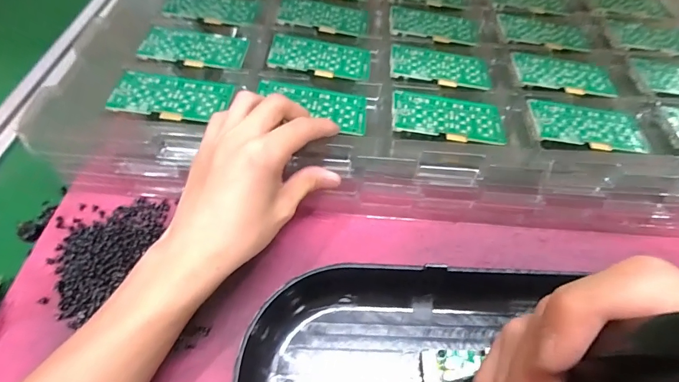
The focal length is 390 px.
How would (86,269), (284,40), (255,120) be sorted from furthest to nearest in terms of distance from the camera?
(284,40)
(86,269)
(255,120)

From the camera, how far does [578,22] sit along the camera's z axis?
0.426 metres

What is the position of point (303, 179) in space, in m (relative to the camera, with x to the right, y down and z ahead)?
(-0.026, -0.008, 0.285)

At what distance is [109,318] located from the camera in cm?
22.3

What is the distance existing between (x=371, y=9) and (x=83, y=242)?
14.06 inches

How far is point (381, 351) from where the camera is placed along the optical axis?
0.277m

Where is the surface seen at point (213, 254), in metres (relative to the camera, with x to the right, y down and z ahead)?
(-0.076, 0.038, 0.231)

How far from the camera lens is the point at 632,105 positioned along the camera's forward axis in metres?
0.348

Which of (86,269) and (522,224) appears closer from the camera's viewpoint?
(86,269)

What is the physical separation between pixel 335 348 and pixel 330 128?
15.9 centimetres

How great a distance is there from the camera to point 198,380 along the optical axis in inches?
10.33

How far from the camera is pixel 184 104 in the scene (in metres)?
0.323

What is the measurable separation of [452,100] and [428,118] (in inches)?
1.42

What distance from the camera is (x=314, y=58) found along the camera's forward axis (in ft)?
1.197

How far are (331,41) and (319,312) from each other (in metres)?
0.257

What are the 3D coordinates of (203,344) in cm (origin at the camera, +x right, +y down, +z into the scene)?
(-9.7, 10.9, 27.5)

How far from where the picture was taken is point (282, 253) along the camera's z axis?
313 millimetres

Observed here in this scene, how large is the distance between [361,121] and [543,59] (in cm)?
20.0

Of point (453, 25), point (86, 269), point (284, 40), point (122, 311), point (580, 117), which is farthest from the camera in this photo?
point (453, 25)

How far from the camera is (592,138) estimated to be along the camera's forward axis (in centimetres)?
31.9

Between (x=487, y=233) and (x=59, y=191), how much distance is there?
382 millimetres

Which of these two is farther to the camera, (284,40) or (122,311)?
(284,40)

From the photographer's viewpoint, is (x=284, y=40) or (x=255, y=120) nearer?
(x=255, y=120)
